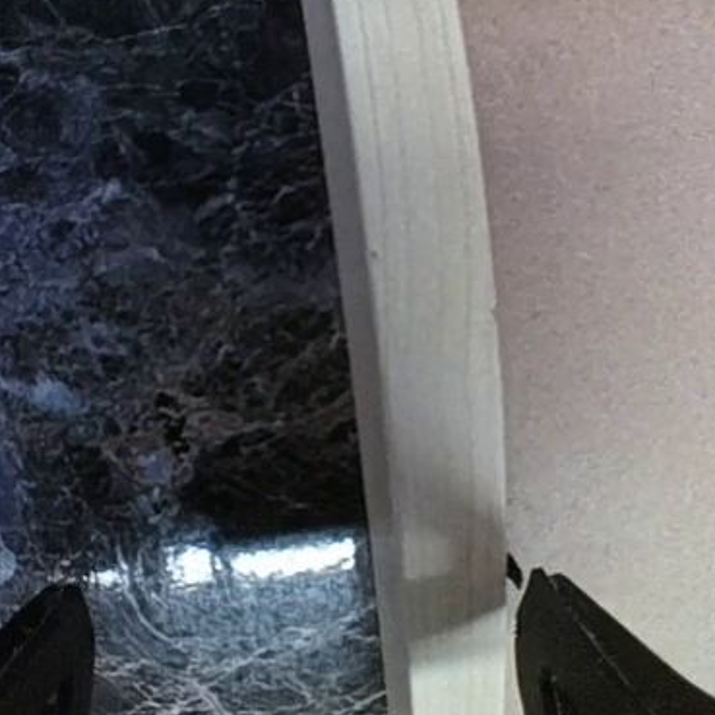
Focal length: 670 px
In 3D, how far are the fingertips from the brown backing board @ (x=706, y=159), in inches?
Around 4.4 in, I'd say.
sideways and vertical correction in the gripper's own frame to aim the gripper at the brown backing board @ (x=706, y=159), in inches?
It's 3.1 in right and 2.4 in up.
